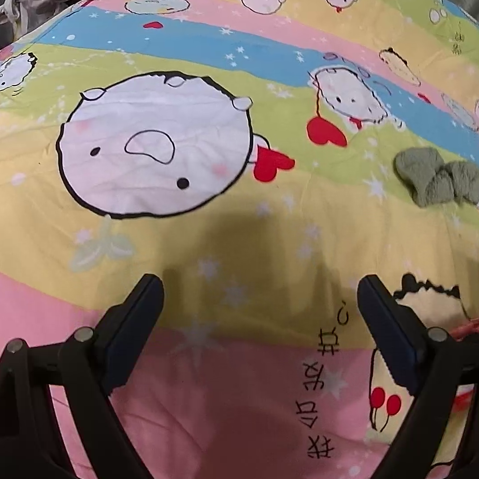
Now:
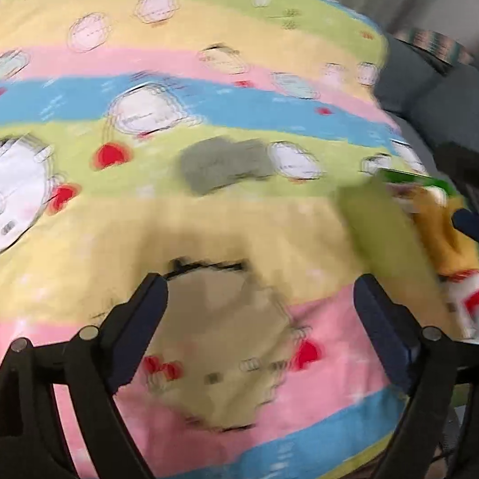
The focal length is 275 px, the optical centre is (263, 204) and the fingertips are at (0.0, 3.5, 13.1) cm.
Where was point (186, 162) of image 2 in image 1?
[413, 166]
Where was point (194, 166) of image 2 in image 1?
[426, 174]
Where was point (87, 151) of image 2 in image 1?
[296, 119]
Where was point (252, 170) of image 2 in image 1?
[468, 194]
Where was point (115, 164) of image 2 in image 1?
[332, 144]
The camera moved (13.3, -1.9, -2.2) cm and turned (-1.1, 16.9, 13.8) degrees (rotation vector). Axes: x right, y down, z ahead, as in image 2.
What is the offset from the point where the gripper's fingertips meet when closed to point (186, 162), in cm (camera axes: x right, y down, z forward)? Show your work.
In image 1: (413, 166)
Lens distortion: too large to triangulate
Depth by eye ≈ 26.6 cm
Right of the camera ≈ -7.7 cm
Down from the camera ≈ -4.3 cm
Offset = (right, down, depth) − fingertips = (-7.7, -4.3, 26.6) − (0.0, 3.5, 13.1) = (-7.7, -7.8, 13.5) cm
Is that point where the fingertips would close? no
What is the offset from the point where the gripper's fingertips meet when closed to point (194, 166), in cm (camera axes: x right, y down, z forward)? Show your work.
In image 1: (426, 174)
Lens distortion: too large to triangulate
Depth by eye ≈ 26.3 cm
Right of the camera ≈ -6.8 cm
Down from the camera ≈ -3.8 cm
Offset = (right, down, depth) − fingertips = (-6.8, -3.8, 26.3) − (0.0, 3.5, 13.1) = (-6.8, -7.3, 13.2) cm
Is that point where the fingertips would close? no
